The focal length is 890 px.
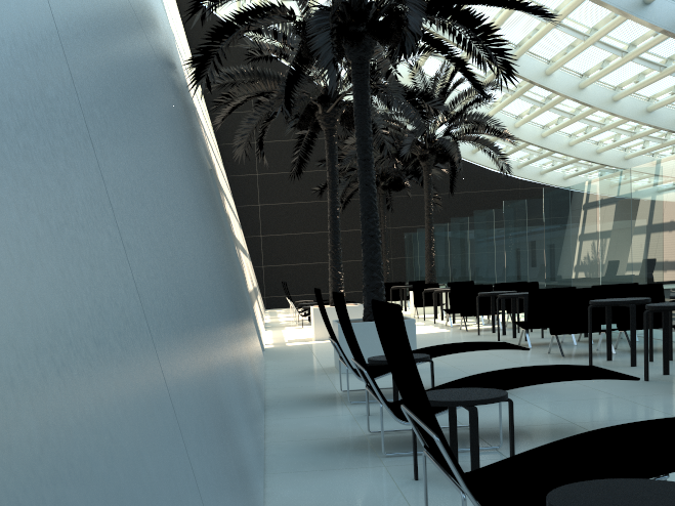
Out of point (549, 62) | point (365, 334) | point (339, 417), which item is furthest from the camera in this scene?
point (549, 62)

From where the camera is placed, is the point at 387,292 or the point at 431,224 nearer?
the point at 431,224

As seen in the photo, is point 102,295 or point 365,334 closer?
point 102,295

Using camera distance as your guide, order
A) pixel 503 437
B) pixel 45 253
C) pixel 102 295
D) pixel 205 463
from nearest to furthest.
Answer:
pixel 45 253 < pixel 102 295 < pixel 205 463 < pixel 503 437

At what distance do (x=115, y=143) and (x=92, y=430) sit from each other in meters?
1.77

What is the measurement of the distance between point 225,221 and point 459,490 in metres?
12.5

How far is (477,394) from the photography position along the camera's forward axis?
536 cm

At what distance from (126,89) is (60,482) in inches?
124

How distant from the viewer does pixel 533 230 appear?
65.3 feet

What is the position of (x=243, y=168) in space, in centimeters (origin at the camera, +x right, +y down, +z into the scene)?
(-380, -334, 3659)

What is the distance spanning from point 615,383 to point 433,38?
588 centimetres

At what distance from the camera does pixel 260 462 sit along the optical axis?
18.8ft

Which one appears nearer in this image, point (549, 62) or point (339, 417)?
point (339, 417)

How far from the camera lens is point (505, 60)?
38.9 feet

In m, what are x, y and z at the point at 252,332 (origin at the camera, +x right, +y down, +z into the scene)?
(-1.13, 1.05, 11.81)

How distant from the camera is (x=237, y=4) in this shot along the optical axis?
34.4 m

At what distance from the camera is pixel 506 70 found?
38.8ft

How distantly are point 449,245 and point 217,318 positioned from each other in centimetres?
2348

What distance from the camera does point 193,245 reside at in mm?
5460

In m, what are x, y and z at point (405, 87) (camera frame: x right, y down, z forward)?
(1.31, -3.21, 18.43)

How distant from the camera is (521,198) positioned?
37.5m

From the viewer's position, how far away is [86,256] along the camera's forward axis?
6.48 ft

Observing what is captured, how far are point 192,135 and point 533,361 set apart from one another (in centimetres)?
518
